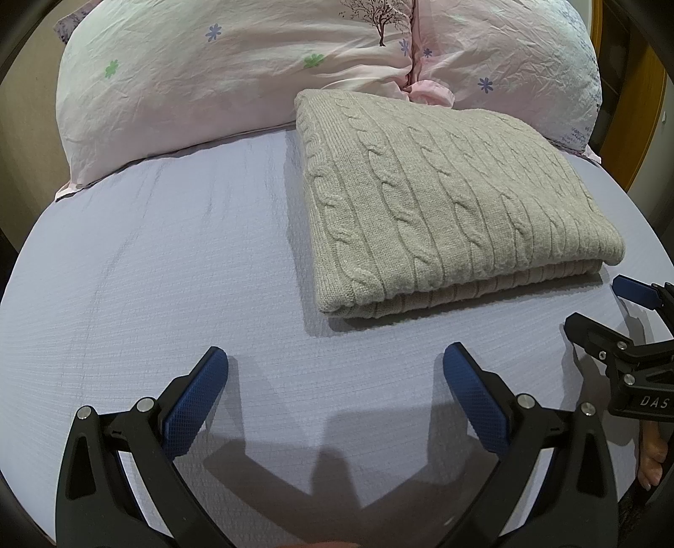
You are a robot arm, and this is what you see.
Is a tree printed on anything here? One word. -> Yes
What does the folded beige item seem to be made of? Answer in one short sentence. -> It seems to be made of knitted yarn.
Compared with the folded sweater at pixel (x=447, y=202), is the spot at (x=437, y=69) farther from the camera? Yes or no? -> Yes
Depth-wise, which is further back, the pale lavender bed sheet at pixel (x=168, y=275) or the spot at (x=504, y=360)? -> The more distant is the pale lavender bed sheet at pixel (x=168, y=275).
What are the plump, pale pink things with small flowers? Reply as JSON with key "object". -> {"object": "pillows"}
